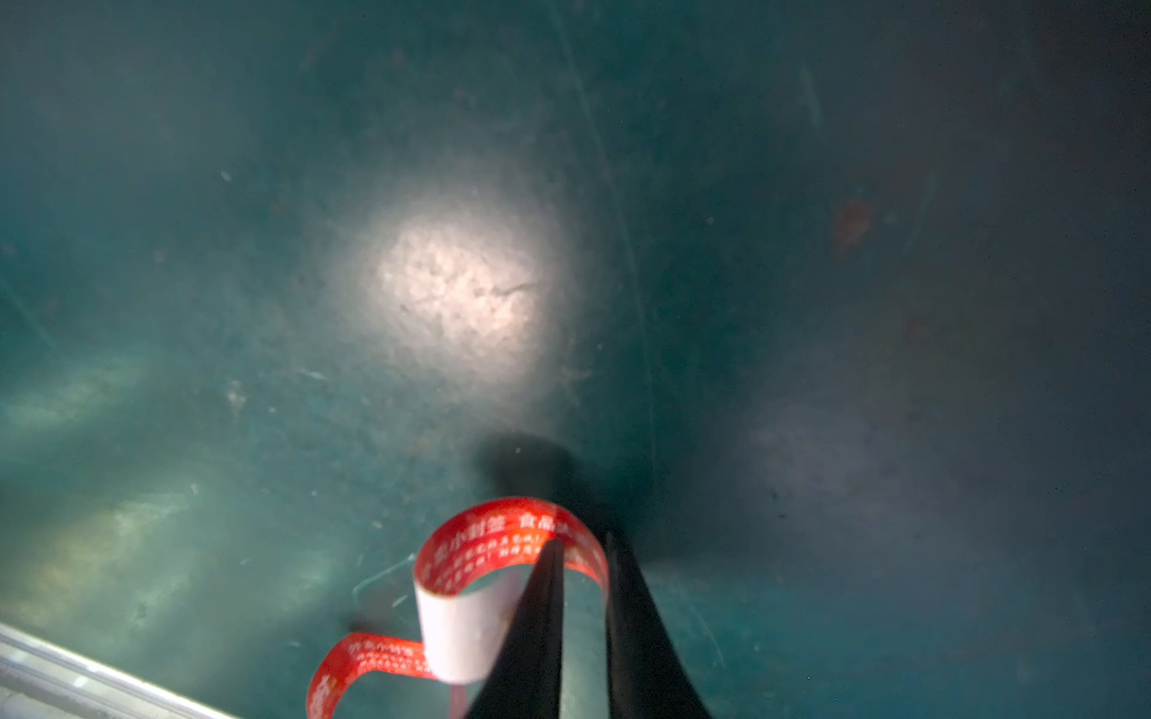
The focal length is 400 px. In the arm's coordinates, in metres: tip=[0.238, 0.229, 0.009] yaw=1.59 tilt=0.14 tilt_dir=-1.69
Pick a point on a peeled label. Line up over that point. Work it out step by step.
Peeled label: pixel (491, 541)
Going straight down, the gripper lands at: (579, 562)
Offset right in the picture ≈ -0.018 m
Offset up in the picture ≈ 0.015 m
Picture right, in the arm's axes = (cos(yaw), sin(yaw)) = (cos(1.59), sin(1.59)) = (-0.019, 1.000)
Picture up, in the arm's axes = (-sin(yaw), cos(yaw)) = (-1.000, -0.019)
Move = offset right · picture right + offset up · picture up = -0.018 · (-0.019, 1.000) + 0.015 · (-1.000, -0.019) = (-0.015, -0.018) m
New position = tip + move = (0.238, 0.229) + (-0.015, -0.018) = (0.223, 0.211) m
Length of the move = √((-0.015)² + (-0.018)²) = 0.023 m
Lined up before moving (within 0.02 m)? 0.023 ≥ 0.02, so no
